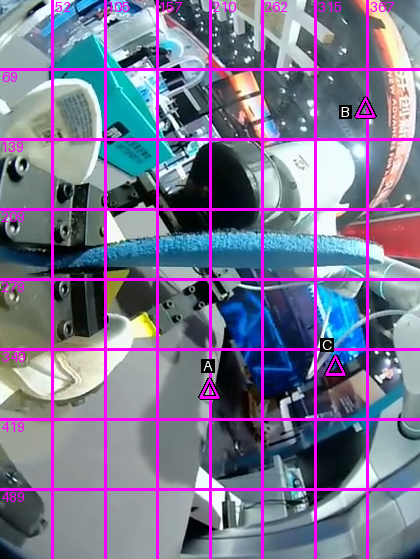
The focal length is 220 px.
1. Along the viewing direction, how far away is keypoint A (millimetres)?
470 mm.
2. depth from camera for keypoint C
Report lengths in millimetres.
2413 mm.
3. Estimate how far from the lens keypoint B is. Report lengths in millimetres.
2632 mm.
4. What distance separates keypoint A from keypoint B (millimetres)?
5352 mm.
